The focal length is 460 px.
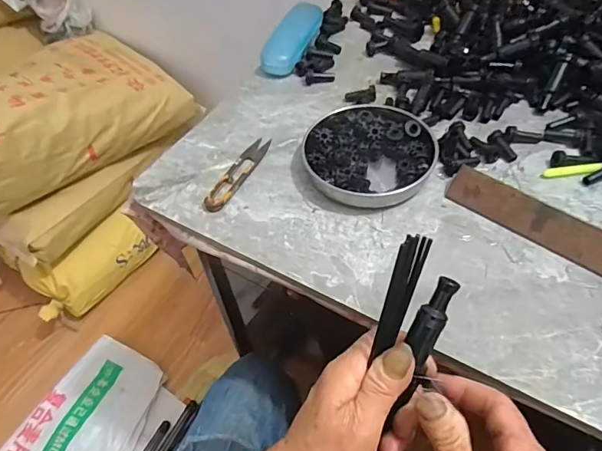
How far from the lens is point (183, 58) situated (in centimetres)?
171.3

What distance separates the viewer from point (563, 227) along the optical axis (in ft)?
1.399

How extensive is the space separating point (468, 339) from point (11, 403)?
1283 millimetres

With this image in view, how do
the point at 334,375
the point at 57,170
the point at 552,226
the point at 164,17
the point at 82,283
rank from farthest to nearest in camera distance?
the point at 164,17
the point at 82,283
the point at 57,170
the point at 552,226
the point at 334,375

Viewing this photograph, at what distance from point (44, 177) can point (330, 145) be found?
865 mm

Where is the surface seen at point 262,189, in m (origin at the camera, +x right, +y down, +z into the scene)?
(-0.042, -0.038, 0.501)

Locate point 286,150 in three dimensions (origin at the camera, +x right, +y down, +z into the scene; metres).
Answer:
(-0.018, -0.087, 0.543)

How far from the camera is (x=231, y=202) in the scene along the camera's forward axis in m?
0.491

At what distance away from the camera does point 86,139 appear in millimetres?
1120

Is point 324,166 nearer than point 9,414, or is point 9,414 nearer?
point 324,166

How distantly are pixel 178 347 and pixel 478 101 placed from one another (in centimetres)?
99.8

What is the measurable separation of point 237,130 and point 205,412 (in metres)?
0.355

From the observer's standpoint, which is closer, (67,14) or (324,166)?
(324,166)

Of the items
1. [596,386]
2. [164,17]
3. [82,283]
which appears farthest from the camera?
[164,17]

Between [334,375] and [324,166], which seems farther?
[324,166]

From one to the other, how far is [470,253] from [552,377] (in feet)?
0.412

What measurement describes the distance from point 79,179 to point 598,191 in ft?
3.649

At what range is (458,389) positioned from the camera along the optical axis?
0.292 metres

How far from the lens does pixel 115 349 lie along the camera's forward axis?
46.86 inches

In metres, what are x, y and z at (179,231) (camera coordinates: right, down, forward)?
(-0.129, 0.007, 0.485)

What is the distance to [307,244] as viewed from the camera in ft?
1.491

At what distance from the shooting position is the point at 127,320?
4.283ft

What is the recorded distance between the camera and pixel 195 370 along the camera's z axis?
1205 mm
